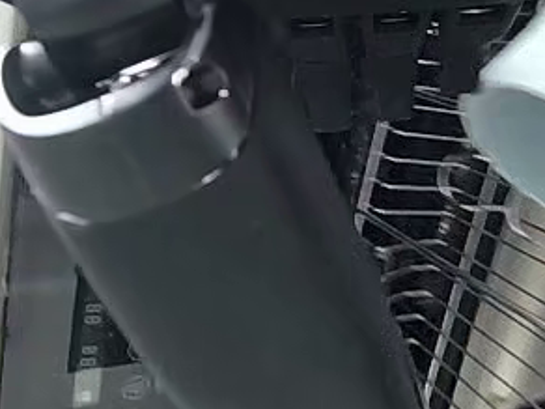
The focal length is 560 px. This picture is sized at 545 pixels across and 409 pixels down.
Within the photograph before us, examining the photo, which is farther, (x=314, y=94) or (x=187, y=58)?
(x=314, y=94)

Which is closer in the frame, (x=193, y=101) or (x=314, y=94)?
(x=193, y=101)

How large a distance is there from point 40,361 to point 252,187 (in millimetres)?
260

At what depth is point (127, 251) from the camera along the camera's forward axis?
0.217 ft

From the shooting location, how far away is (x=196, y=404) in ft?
0.251

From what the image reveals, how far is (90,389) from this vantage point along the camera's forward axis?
12.13 inches

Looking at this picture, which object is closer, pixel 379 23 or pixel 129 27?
pixel 129 27

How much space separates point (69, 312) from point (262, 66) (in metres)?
0.252

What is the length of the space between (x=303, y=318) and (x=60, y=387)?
0.263 metres

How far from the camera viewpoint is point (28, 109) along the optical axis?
62 mm

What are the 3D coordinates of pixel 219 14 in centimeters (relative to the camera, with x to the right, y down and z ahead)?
(-0.6, -2.1, 6.1)

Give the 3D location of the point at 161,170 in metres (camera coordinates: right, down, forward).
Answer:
(-0.012, -0.004, 0.061)

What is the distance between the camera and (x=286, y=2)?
69mm

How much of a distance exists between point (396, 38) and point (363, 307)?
0.181 ft

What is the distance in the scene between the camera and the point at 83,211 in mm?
64

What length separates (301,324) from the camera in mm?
73

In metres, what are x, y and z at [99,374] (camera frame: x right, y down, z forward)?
(-0.088, 0.087, 0.307)

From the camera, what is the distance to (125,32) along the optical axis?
6.0 centimetres

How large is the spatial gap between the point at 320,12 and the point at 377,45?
4.1 cm

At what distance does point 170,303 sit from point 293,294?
0.59 inches

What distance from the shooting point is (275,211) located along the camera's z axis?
0.223ft
